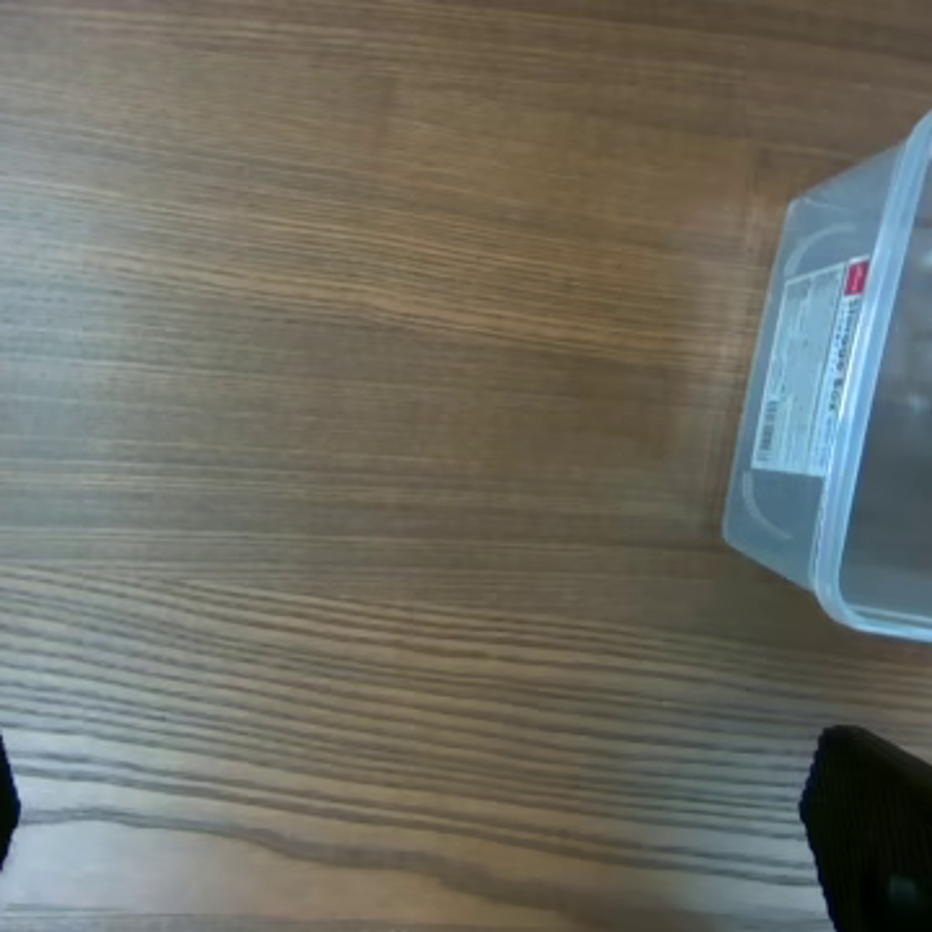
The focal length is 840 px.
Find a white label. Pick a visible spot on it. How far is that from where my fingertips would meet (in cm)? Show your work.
Where the fingertips would meet: pixel (407, 767), depth ≈ 9.5 cm
White label: pixel (819, 306), depth ≈ 32.8 cm
Ahead = object depth − fingertip depth = 32.8 − 9.5 = 23.3 cm
Right of the fingertips ≈ 15.9 cm
Down from the fingertips ≈ -9.8 cm
Distance = √(ahead² + right² + down²) = √(23.3² + 15.9² + (-9.8)²) = 29.9 cm
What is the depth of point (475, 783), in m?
0.39
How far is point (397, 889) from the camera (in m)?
0.39
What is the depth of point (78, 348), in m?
0.35
